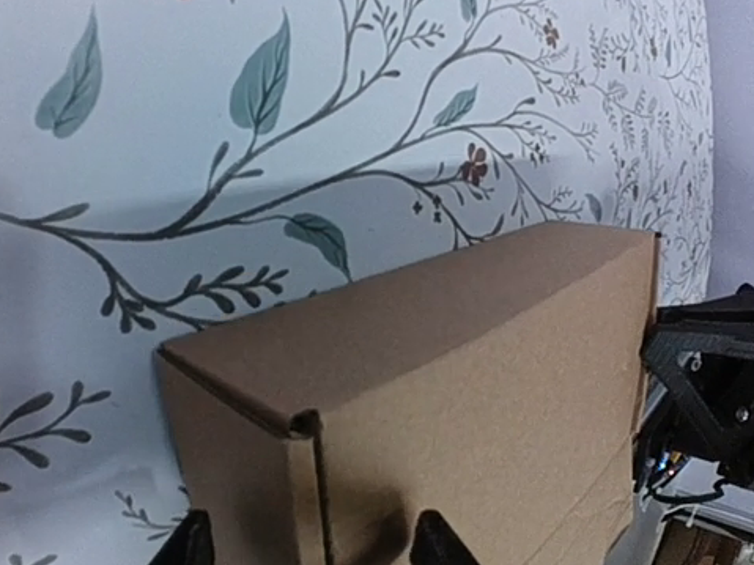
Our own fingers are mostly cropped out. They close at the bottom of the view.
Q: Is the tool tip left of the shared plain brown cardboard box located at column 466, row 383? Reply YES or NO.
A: YES
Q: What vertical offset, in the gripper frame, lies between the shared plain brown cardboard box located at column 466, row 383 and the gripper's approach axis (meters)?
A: up 0.023 metres
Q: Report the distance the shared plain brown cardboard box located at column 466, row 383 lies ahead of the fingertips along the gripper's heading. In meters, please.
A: ~0.019 metres
